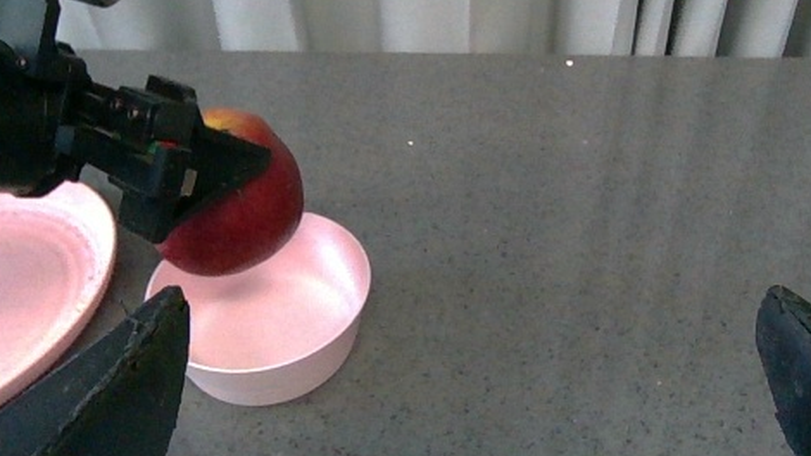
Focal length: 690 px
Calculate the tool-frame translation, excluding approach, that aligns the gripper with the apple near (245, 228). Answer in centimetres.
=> Left 8.9 centimetres, down 12.5 centimetres.
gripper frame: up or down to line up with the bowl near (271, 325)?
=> Down.
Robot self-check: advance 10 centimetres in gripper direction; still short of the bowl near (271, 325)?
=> Yes.
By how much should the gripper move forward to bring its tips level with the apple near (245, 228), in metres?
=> About 0.187 metres.
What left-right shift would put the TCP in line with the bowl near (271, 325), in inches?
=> Left 3.7 inches.
